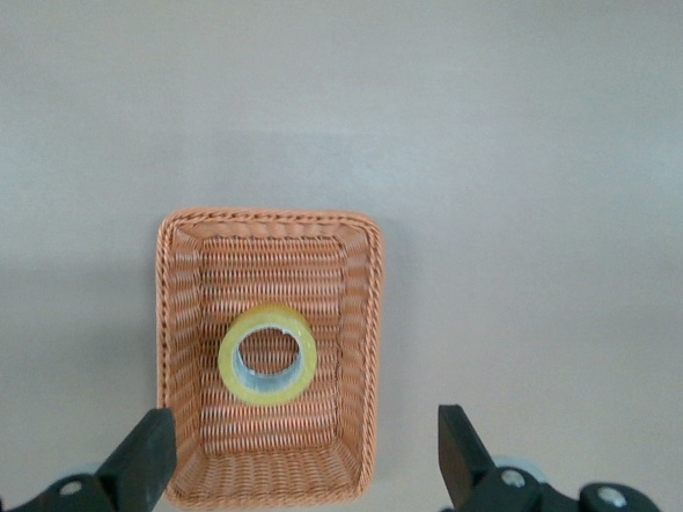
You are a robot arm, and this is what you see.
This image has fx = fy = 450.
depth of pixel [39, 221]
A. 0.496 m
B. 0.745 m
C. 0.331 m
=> A
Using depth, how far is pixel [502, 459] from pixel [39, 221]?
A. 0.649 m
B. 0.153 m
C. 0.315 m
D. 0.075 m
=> A
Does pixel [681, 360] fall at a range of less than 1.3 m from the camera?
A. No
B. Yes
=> B
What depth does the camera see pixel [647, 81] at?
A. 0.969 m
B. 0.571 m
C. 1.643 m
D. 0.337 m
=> B
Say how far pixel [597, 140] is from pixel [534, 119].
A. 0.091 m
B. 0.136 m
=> A
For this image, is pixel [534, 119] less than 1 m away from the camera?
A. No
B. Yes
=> B
